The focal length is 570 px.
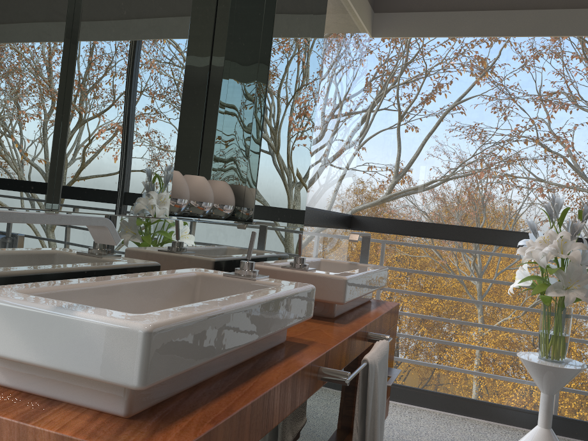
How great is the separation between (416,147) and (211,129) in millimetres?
3943

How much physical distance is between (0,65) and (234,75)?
114 cm

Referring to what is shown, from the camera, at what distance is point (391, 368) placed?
7.51ft

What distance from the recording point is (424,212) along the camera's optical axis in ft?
109

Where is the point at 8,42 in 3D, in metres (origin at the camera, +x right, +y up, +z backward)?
(-0.49, 0.31, -0.97)

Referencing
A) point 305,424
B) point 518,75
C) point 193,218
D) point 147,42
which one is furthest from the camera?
point 518,75

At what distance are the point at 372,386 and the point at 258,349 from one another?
1.33 ft

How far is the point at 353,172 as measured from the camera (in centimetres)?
529

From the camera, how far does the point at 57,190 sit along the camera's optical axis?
43.5 inches

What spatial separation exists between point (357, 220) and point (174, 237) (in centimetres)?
209

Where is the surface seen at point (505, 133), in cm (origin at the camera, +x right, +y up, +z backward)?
(193, 80, -515)

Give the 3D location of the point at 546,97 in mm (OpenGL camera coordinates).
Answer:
(5633, 2749, -12597)

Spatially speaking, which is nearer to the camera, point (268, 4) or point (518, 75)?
point (268, 4)

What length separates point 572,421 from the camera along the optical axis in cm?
307

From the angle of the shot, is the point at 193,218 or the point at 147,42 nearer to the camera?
the point at 147,42

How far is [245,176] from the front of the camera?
6.58ft

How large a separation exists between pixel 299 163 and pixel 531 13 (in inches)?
69.4

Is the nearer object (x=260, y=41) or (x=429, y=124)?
(x=260, y=41)

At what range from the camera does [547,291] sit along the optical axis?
2546mm

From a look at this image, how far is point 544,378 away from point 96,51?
241 centimetres

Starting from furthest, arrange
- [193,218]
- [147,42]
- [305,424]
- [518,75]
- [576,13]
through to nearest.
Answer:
1. [518,75]
2. [576,13]
3. [193,218]
4. [305,424]
5. [147,42]

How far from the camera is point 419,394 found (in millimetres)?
3346

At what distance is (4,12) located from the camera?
3.14 feet
